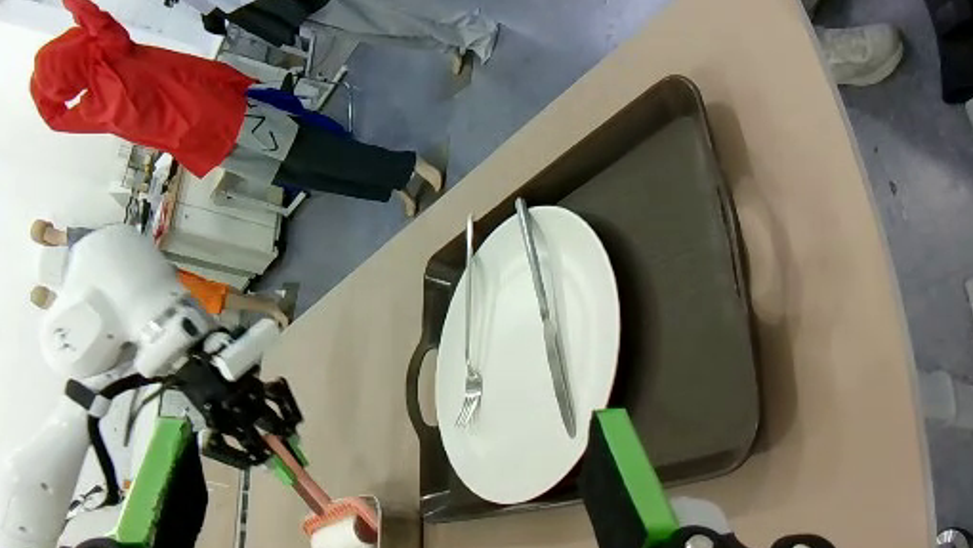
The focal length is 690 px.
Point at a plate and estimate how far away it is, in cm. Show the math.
Location: (529, 354)
Edges: (498, 502), (557, 206)
Size in the image = sqrt((557 - 498)**2 + (502 - 206)**2) = 302 px
Physical size ~ 25.5 cm
Distance from the camera = focal length * physical size / size in the image = 690 * 25.5 / 302 = 58.3 cm
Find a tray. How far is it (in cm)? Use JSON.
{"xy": [691, 258], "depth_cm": 46.0}
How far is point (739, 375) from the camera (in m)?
0.398
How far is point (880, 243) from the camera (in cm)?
33.0
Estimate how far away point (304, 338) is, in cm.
117.4
